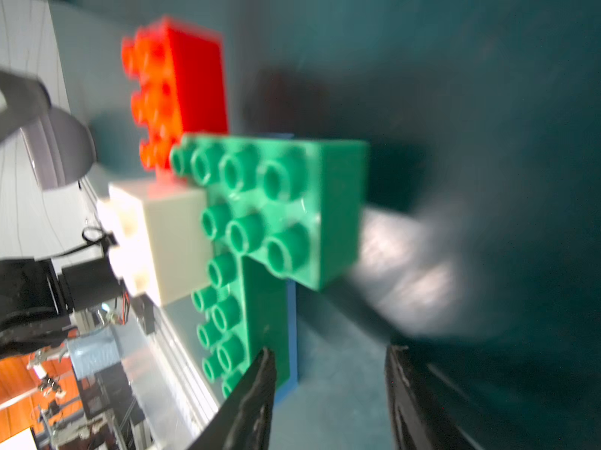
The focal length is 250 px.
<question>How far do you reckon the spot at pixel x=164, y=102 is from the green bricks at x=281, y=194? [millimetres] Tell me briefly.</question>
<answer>Roughly 64 mm in a straight line.</answer>
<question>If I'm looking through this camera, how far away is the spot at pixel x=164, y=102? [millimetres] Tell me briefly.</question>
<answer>Roughly 95 mm.</answer>
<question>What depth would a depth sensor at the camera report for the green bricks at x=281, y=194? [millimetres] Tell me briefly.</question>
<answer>Around 63 mm.</answer>
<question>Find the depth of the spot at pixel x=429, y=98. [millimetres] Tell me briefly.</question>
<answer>70 mm.</answer>
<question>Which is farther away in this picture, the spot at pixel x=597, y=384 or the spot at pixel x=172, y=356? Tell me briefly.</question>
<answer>The spot at pixel x=172, y=356, I'd say.</answer>
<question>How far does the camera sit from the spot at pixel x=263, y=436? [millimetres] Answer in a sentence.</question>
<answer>The depth is 83 mm.</answer>
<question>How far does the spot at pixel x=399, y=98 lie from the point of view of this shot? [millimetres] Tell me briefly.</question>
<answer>75 mm from the camera.</answer>
